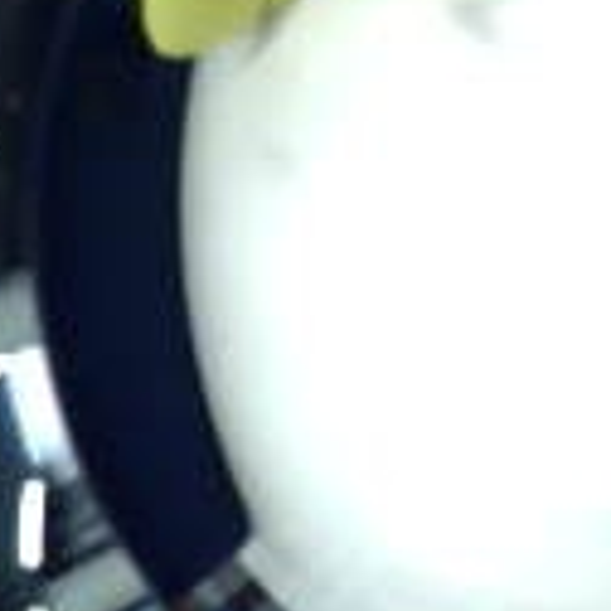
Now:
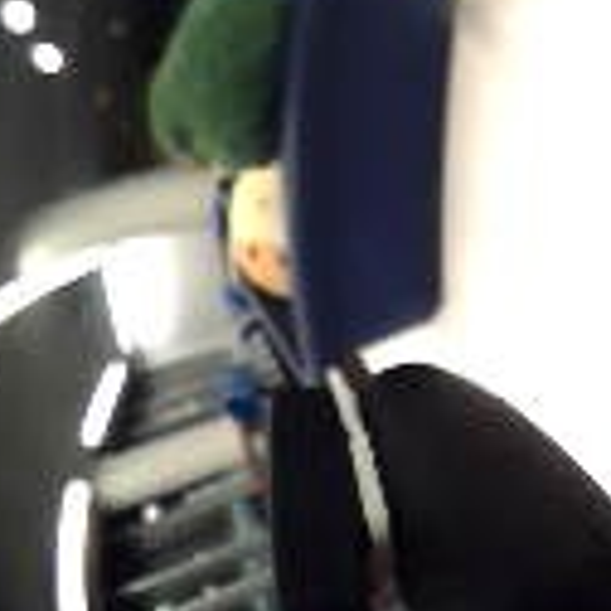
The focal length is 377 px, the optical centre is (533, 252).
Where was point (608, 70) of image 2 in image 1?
[289, 362]
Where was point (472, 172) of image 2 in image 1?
[233, 415]
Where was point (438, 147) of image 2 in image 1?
[203, 387]
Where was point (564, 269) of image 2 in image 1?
[317, 519]
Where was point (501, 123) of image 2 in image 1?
[237, 381]
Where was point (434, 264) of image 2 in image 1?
[232, 484]
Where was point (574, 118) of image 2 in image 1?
[279, 400]
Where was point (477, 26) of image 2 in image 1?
[202, 273]
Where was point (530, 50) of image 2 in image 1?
[237, 318]
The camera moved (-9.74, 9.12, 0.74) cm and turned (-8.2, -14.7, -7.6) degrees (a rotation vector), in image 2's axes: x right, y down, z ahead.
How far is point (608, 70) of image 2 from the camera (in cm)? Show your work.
Match in image 1: (289, 362)
Lens distortion: too large to triangulate
Estimated depth ≈ 15.1 cm
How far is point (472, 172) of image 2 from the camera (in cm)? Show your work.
Match in image 1: (233, 415)
Lens distortion: too large to triangulate
Estimated depth ≈ 21.0 cm
